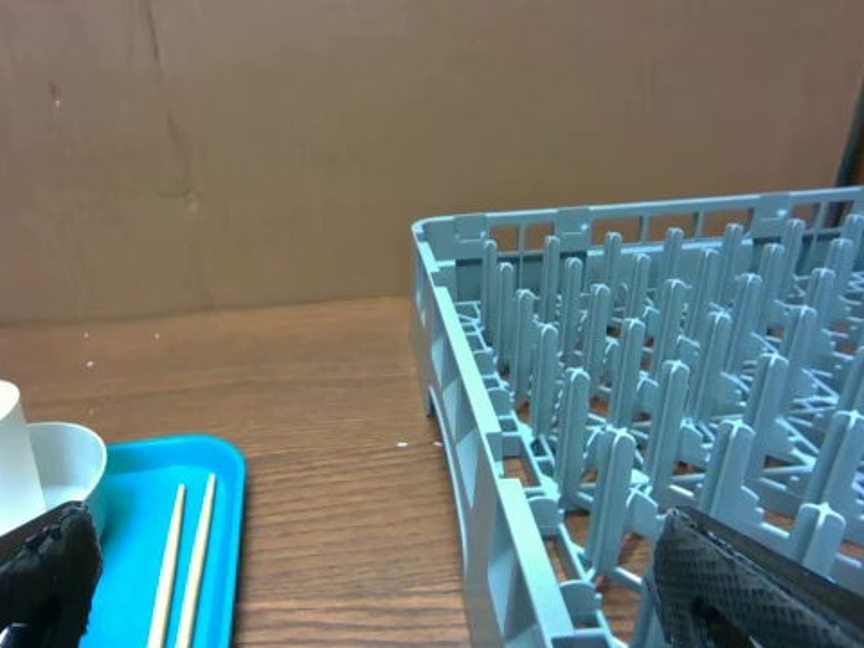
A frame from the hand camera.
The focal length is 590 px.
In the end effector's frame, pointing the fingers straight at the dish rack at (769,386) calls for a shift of 19.1cm to the right and 7.4cm down.
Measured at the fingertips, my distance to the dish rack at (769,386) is 26.8cm.
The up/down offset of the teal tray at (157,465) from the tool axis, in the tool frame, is 18.1cm down.
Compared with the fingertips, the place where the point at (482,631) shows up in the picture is lower.
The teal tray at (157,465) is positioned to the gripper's left.
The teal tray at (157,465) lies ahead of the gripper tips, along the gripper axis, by 24.5cm.
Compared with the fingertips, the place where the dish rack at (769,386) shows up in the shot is higher.
